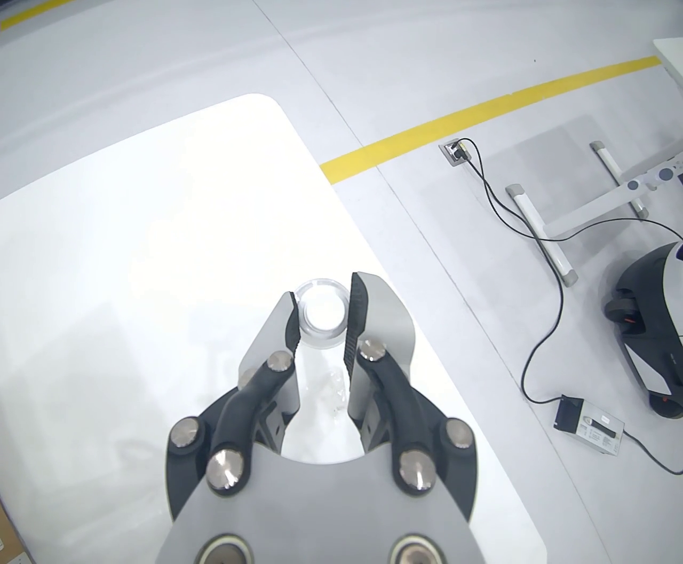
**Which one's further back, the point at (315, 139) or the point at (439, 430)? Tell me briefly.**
The point at (315, 139) sits farther back.

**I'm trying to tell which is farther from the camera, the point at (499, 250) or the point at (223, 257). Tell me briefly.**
I think the point at (499, 250).

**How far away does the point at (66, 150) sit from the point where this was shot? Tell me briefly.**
Approximately 83.0 cm.

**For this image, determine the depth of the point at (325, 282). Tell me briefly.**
It's roughly 12.0 cm from the lens.

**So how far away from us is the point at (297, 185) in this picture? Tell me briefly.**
Close to 26.0 cm.

